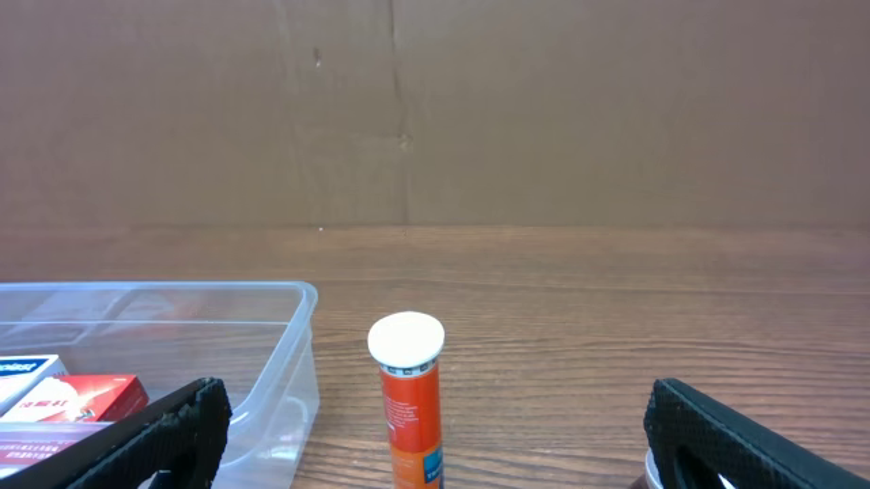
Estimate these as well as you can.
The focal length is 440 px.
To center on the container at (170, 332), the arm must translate left.
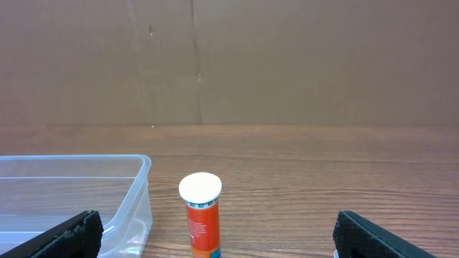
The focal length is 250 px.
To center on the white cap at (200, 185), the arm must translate left.
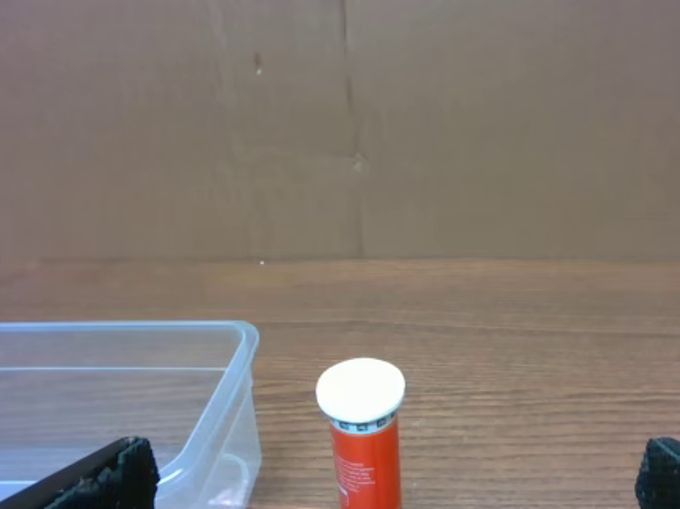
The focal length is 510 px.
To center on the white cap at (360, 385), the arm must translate left.
